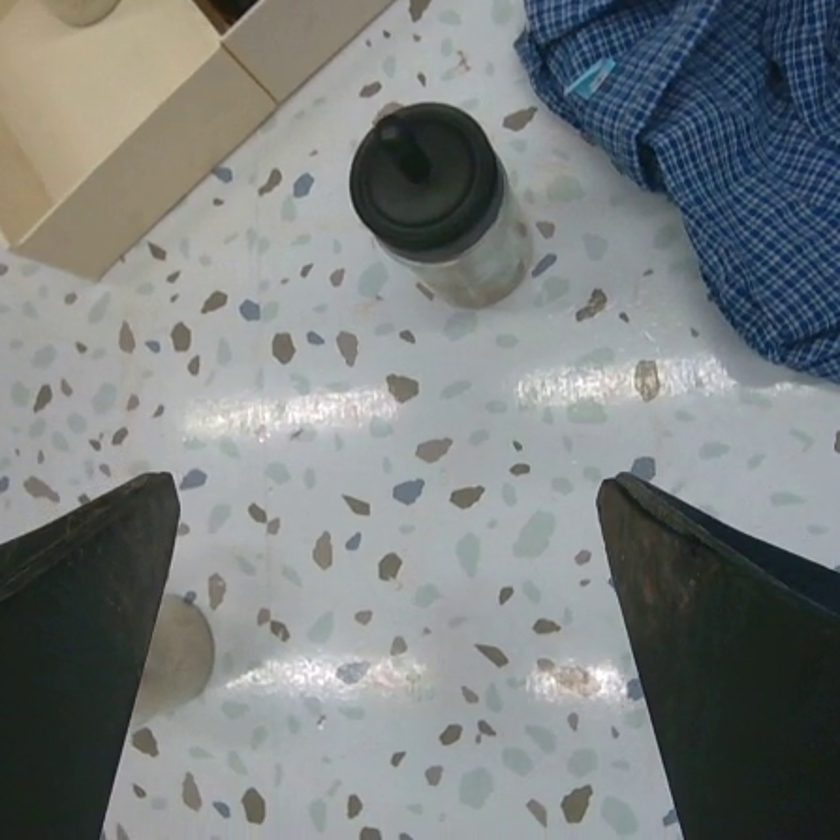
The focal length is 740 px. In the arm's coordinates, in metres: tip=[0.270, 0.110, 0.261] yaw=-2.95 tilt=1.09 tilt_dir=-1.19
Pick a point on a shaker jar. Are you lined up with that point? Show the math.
Shaker jar: at (433, 196)
Spot straight below the gripper: (551, 515)
Offset right in the image ≈ -0.028 m
Offset up in the image ≈ 0.126 m
Image right, in the arm's axes = (cos(yaw), sin(yaw)) = (cos(-2.95), sin(-2.95)) = (-0.982, -0.190)
Image up, in the arm's axes = (-sin(yaw), cos(yaw)) = (0.190, -0.982)
Move = offset right * image right + offset up * image up = -0.028 * (-0.982, -0.190) + 0.126 * (0.190, -0.982) = (0.051, -0.118) m
New position = tip + move = (0.270, 0.110) + (0.051, -0.118) = (0.321, -0.008) m
Distance to move = sqrt(0.051^2 + (-0.118)^2) = 0.129 m
Lined up (within 0.02 m)? 0.129 >= 0.02, so no
